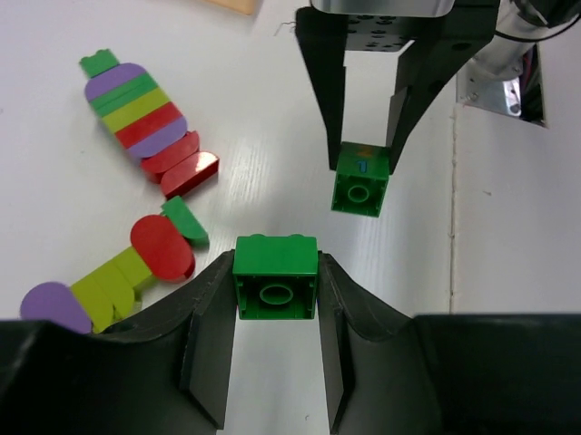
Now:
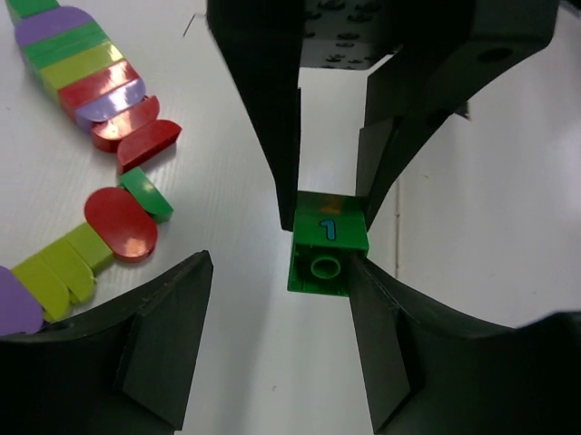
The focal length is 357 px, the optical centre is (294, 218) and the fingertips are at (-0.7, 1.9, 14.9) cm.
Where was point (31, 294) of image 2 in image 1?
[83, 310]
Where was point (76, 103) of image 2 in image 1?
[129, 143]
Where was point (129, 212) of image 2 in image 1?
[168, 237]
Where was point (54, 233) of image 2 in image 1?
[107, 256]
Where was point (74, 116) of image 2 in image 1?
[129, 154]
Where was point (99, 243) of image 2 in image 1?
[141, 265]
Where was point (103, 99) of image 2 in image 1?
[151, 137]
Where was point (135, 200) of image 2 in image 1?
[174, 226]
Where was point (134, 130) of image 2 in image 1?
[177, 162]
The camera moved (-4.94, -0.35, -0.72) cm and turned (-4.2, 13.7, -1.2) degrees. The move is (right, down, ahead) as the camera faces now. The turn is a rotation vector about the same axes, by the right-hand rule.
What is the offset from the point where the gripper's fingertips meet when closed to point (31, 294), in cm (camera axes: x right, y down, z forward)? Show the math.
Same point in image 1: (83, 310)
Lens distortion: small
With the camera's turn undone = (83, 310) rotated by (4.2, -13.7, 1.2) degrees = (-51, 292)
Shift in x = -51 − 31 = -82 px
Pixels from centre = -51 − 294 = -345 px
Depth = (focal length × move right − pixels from centre × move ahead) ÷ shift = (357 × (-4.94) − (-345) × (-0.72)) ÷ (-82) = (-1763.58 − 248.4) ÷ (-82) = -2011.98 ÷ (-82) = 24.5 cm
Right of the camera ≈ -18.3 cm
Down from the camera ≈ 5.3 cm
From the fingertips = (right, down, depth) − fingertips = (-18.3, 5.3, 24.5) − (-0.7, 1.9, 14.9) = (-17.6, 3.4, 9.6) cm
Would closing now pinch that exact spot? no
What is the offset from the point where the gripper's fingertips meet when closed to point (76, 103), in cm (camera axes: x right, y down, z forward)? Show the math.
Same point in image 1: (129, 143)
Lens distortion: small
With the camera's turn undone = (129, 143) rotated by (4.2, -13.7, 1.2) degrees = (7, 95)
Shift in x = 7 − 76 = -69 px
Pixels from centre = 7 − 294 = -287 px
Depth = (focal length × move right − pixels from centre × move ahead) ÷ shift = (357 × (-4.94) − (-287) × (-0.72)) ÷ (-69) = (-1763.58 − 206.64) ÷ (-69) = -1970.22 ÷ (-69) = 28.6 cm
Right of the camera ≈ -17.7 cm
Down from the camera ≈ -9.3 cm
From the fingertips = (right, down, depth) − fingertips = (-17.7, -9.3, 28.6) − (-0.7, 1.9, 14.9) = (-17.0, -11.2, 13.7) cm
Would closing now pinch that exact spot? no
